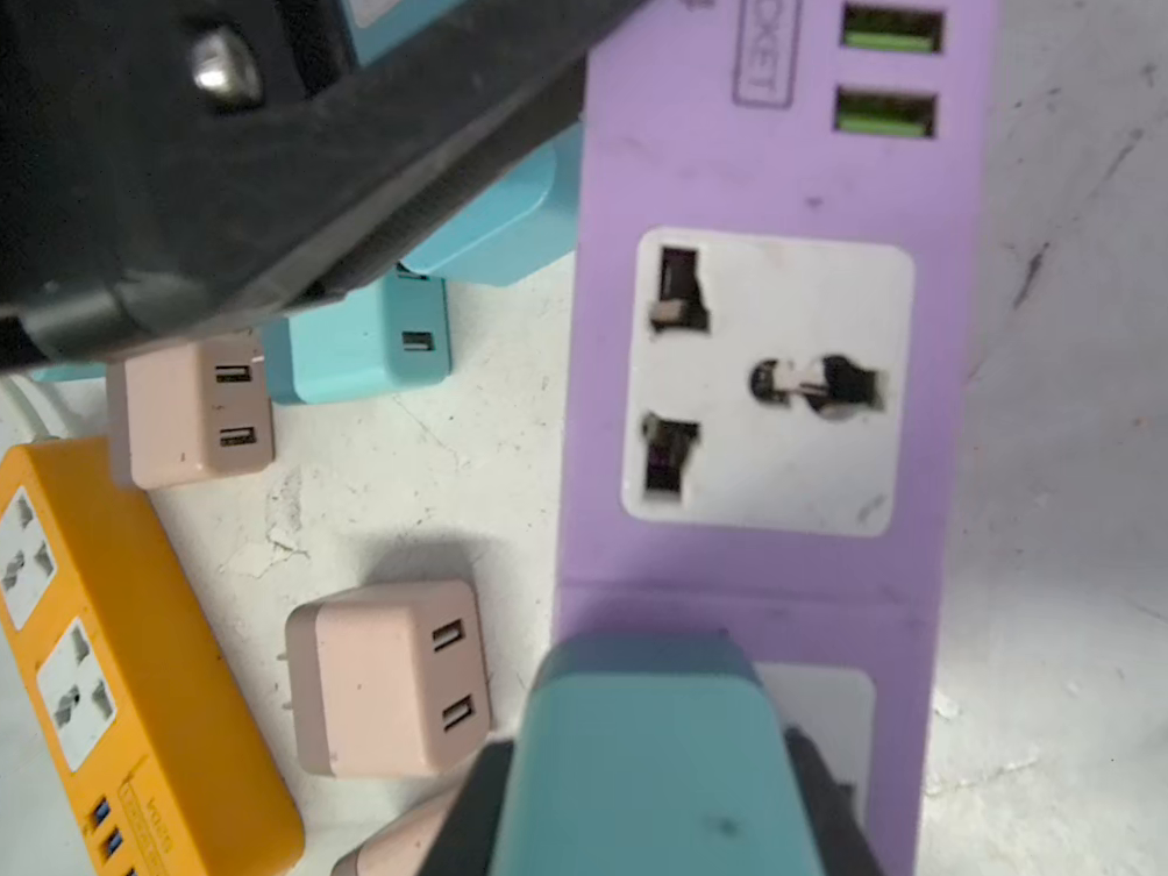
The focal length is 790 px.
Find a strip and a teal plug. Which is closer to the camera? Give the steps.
Strip: at (793, 163), depth: about 9.3 cm
Teal plug: at (660, 863), depth: about 6.1 cm
Comparison: 6.1 < 9.3
Closer: teal plug
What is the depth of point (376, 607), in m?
0.196
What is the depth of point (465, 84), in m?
0.081
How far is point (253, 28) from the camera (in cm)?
7.8
